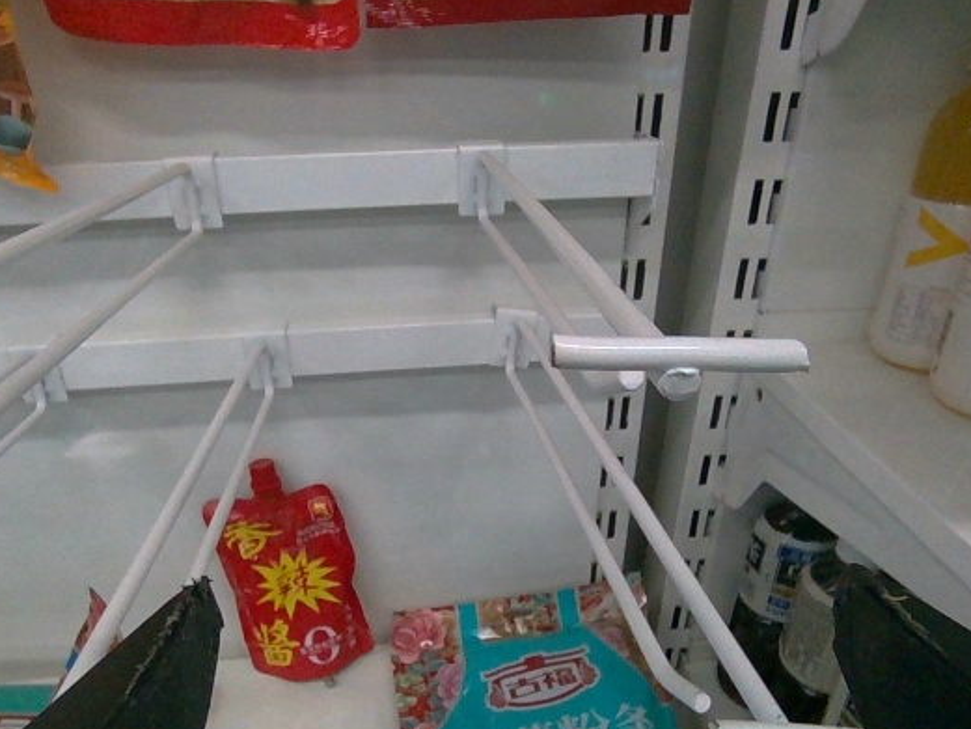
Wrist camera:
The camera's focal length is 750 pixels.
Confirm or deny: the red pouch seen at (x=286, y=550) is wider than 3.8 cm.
Yes.
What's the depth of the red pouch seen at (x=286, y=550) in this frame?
52.7 cm.
